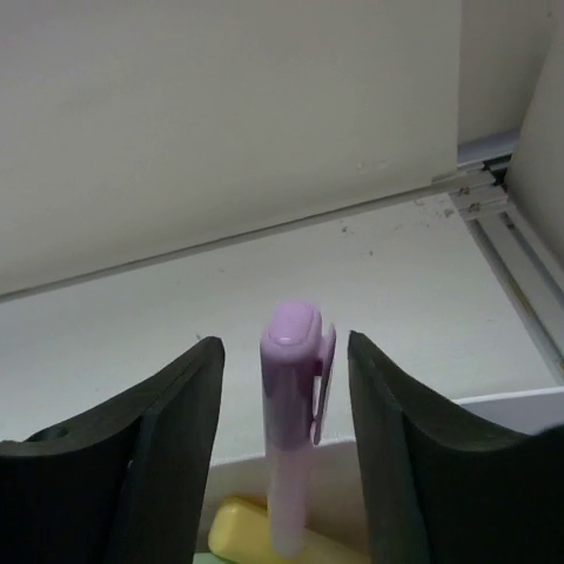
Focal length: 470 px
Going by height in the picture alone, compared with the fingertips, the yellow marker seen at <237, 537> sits lower.
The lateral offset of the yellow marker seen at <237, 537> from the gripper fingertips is 0.022 m left.
